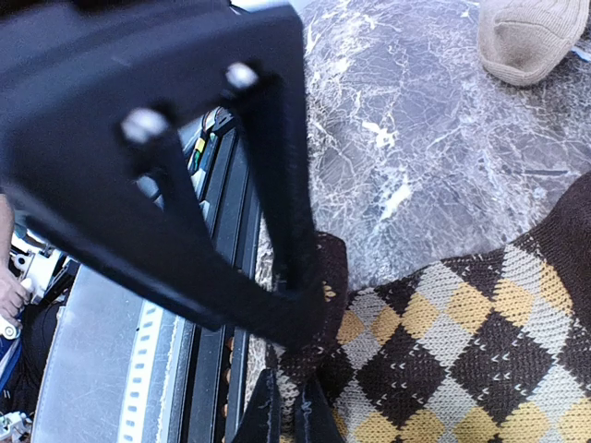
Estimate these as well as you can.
How far are the tips of the gripper jaws from the tan sock at <526, 36>?
[A] 9.9 centimetres [B] 26.4 centimetres [C] 16.2 centimetres
Answer:
C
